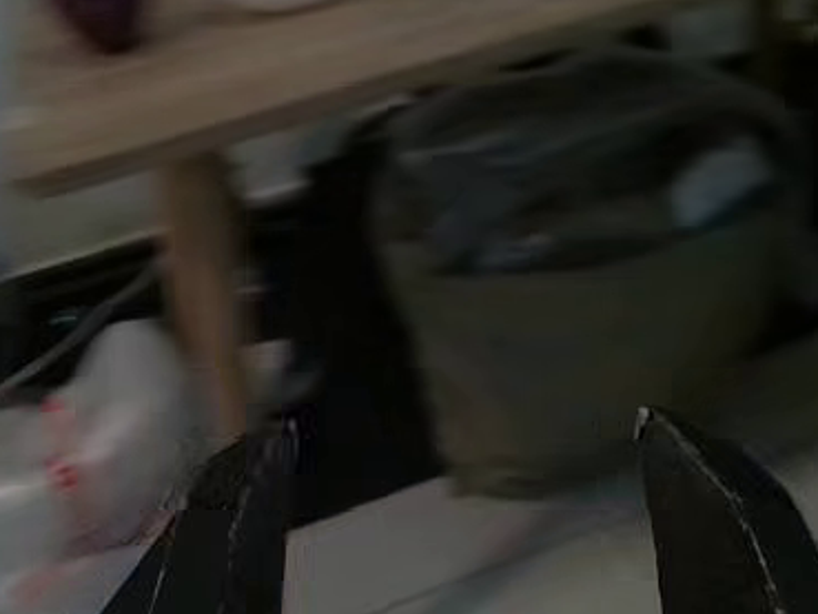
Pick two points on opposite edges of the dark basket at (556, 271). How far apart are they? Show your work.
True size ≈ 47.4 cm
Edge pixels: (401, 322), (804, 191)
Apparent size = √((804 - 401)² + (322 - 191)²) = 424 px
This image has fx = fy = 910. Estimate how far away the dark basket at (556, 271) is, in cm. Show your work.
Depth = focal length · true size / apparent size = 910 · 47.4 / 424 = 101.7 cm
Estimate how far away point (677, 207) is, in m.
0.916
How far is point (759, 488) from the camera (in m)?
0.086
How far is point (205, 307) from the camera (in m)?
0.760
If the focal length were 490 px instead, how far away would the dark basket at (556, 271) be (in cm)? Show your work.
Depth = focal length · true size / apparent size = 490 · 47.4 / 424 = 54.8 cm
